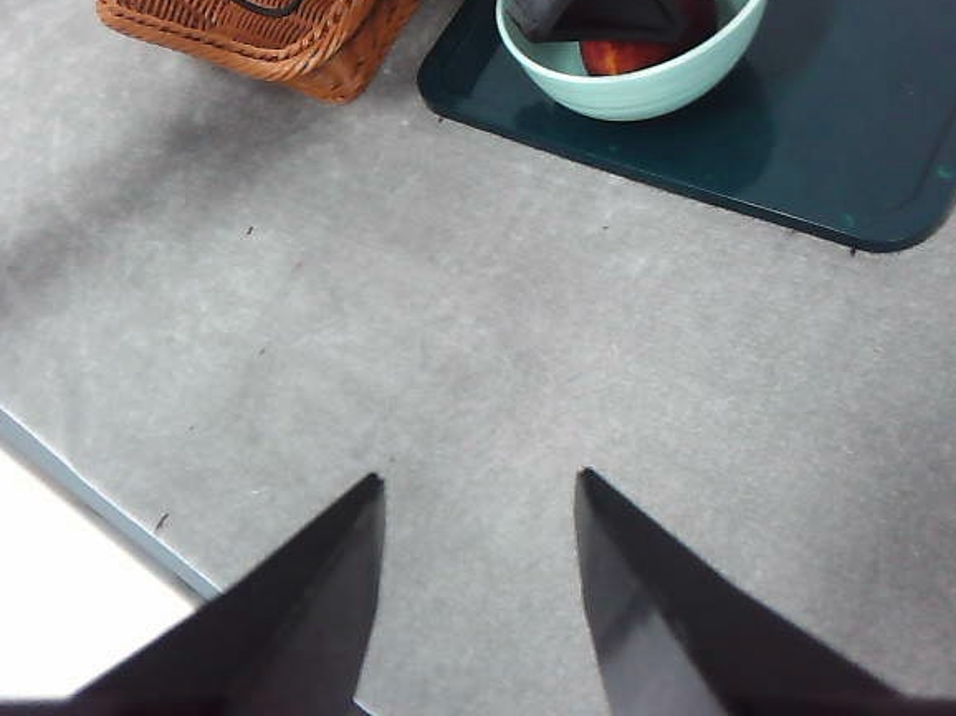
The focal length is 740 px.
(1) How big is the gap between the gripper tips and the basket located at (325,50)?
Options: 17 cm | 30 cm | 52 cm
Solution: 30 cm
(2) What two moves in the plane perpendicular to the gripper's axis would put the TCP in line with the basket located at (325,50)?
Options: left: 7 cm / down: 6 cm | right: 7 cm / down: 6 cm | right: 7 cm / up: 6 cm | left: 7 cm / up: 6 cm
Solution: left: 7 cm / up: 6 cm
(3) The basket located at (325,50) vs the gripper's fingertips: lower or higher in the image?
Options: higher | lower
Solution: higher
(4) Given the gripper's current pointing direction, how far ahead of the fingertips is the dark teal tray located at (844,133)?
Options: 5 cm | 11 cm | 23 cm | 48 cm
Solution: 23 cm
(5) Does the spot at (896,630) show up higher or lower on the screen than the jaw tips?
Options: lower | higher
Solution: lower
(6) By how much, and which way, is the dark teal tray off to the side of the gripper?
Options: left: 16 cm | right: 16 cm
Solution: right: 16 cm
